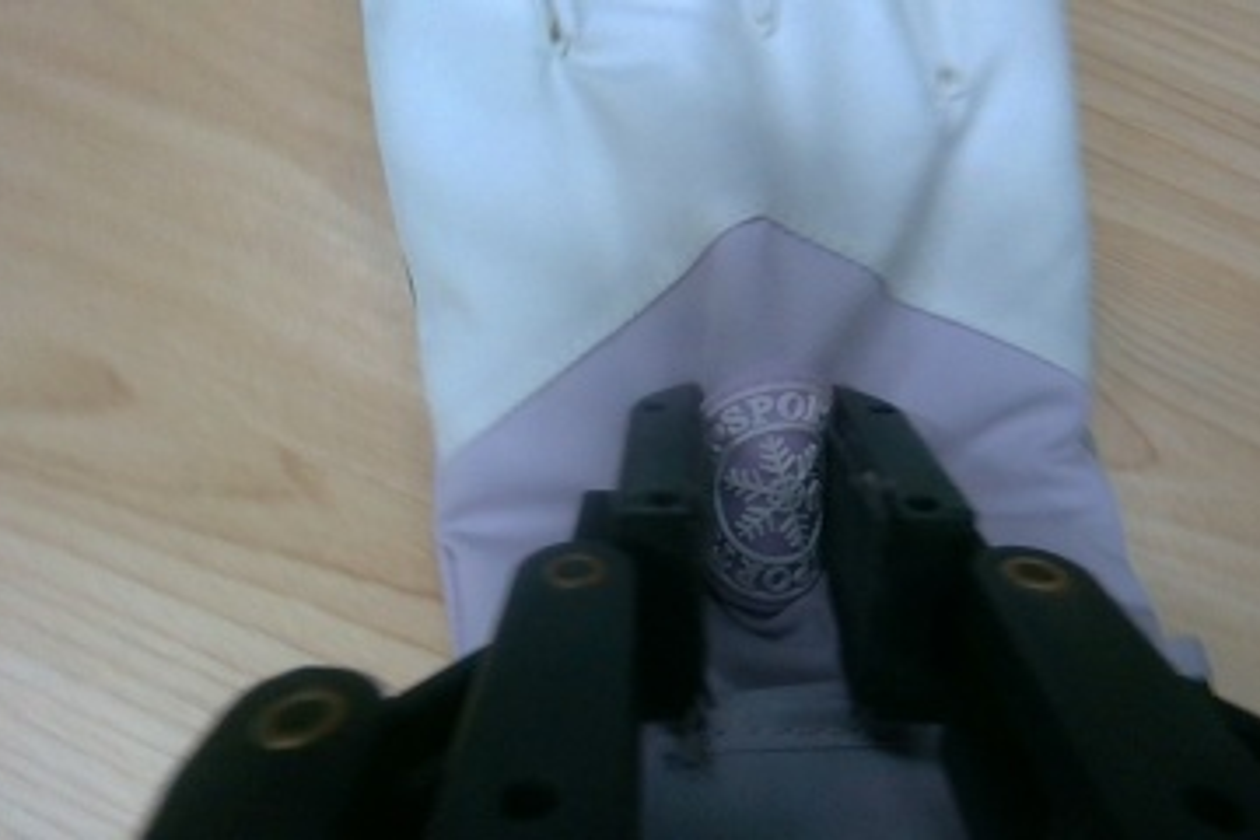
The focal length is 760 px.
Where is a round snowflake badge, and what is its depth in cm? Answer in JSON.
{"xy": [764, 425], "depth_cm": 9.6}
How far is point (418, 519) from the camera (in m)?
0.123
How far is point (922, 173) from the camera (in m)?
0.104
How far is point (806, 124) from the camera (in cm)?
9.9
